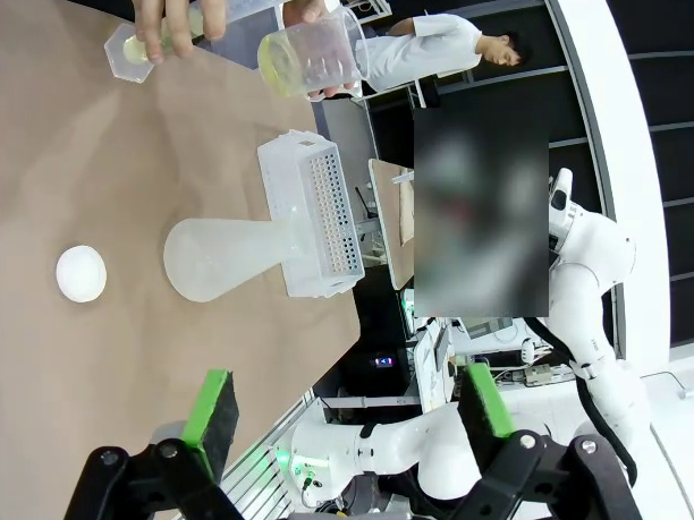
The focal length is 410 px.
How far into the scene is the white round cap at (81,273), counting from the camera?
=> 329 mm
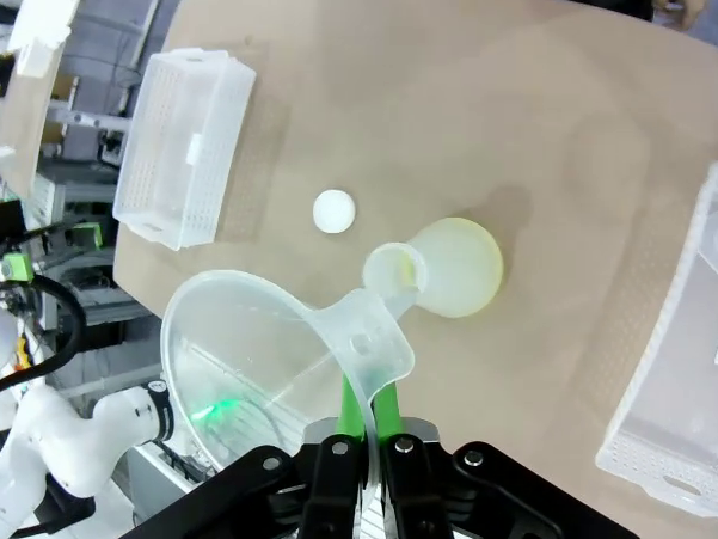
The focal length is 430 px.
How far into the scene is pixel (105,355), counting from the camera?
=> 2411 mm
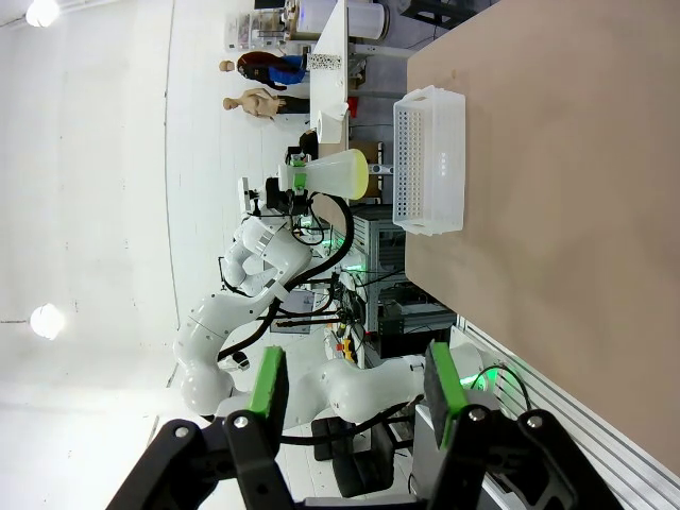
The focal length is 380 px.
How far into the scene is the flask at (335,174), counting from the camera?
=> 754 mm
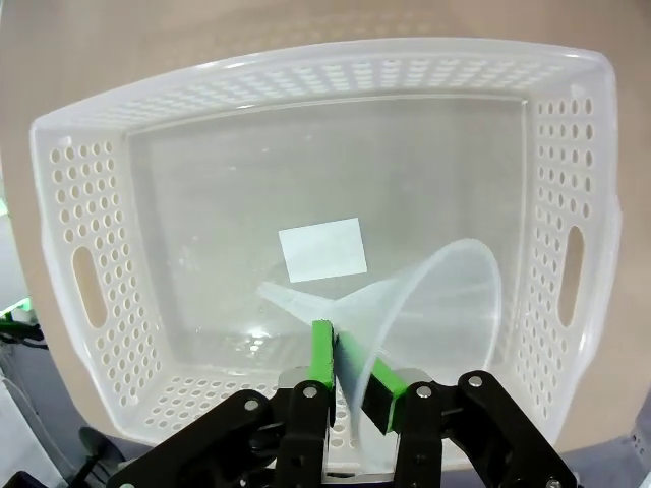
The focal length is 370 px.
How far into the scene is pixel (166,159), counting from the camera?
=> 226 mm
